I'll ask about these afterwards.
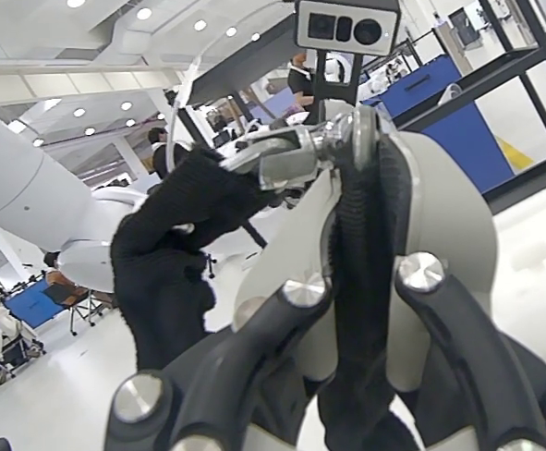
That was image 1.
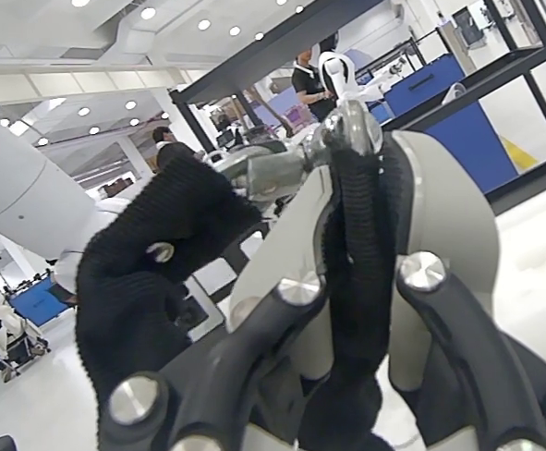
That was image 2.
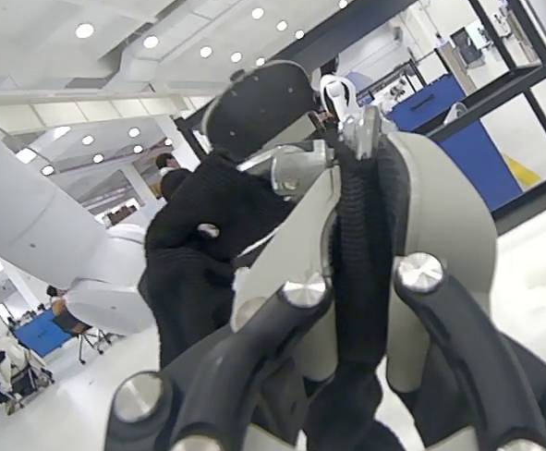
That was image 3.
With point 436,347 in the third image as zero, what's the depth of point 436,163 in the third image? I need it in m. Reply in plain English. The depth gap between point 436,347 in the third image and the farther point 436,163 in the third image is 0.024 m.
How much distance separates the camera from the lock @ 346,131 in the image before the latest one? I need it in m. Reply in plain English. The distance between the lens and the lock @ 346,131 in the image before the latest one is 0.113 m.
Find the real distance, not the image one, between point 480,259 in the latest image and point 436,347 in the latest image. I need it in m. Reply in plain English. The straight-line distance between point 480,259 in the latest image and point 436,347 in the latest image is 0.027 m.
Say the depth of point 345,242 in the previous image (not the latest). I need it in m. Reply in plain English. Point 345,242 in the previous image (not the latest) appears at a camera distance of 0.116 m.
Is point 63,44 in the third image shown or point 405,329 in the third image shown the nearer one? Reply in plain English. Of the two, point 63,44 in the third image shown and point 405,329 in the third image shown, the one nearest the camera is point 405,329 in the third image shown.
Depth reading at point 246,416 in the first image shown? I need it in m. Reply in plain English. The camera depth at point 246,416 in the first image shown is 0.074 m.
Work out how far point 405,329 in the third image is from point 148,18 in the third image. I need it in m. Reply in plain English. Point 148,18 in the third image lies at a distance from point 405,329 in the third image of about 6.841 m.
